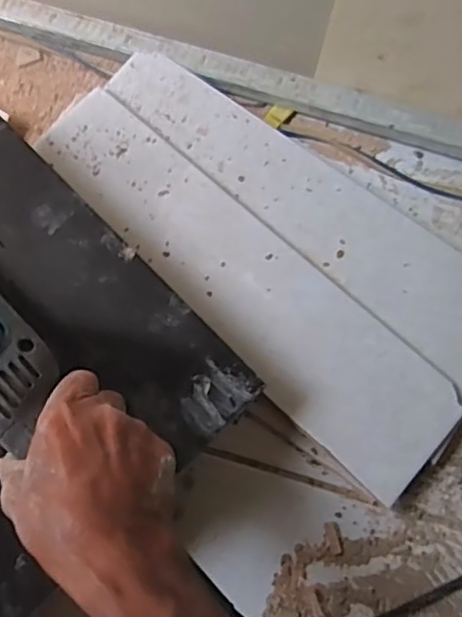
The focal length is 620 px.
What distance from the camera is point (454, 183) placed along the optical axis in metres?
0.55

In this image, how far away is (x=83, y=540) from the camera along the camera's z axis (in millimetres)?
293

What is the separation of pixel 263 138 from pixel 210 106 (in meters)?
0.05

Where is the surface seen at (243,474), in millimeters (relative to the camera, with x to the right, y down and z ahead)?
(10, 130, 479)

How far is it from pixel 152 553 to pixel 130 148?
0.33 metres

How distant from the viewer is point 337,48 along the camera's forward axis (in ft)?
1.75

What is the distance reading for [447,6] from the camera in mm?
474

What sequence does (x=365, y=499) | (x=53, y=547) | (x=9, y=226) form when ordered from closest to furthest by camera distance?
1. (x=53, y=547)
2. (x=9, y=226)
3. (x=365, y=499)

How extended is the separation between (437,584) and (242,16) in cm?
49.1

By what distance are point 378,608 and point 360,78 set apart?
0.44 m

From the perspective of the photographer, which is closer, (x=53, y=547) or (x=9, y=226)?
(x=53, y=547)

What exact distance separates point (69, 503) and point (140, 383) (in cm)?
11.7

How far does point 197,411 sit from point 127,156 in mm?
229

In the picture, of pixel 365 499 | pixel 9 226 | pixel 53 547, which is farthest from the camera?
pixel 365 499

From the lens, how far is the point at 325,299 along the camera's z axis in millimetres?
487

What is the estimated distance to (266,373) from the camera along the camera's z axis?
46.7 centimetres

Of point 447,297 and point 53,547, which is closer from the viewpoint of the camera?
point 53,547

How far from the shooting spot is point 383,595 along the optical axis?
18.14 inches

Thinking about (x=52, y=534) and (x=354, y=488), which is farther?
(x=354, y=488)

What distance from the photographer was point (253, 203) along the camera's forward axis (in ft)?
1.69

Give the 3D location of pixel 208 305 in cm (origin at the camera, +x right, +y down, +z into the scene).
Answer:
(-1.7, -0.2, 48.3)

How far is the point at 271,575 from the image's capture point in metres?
0.46

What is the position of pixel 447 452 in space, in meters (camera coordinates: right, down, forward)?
(0.173, 0.115, 0.490)
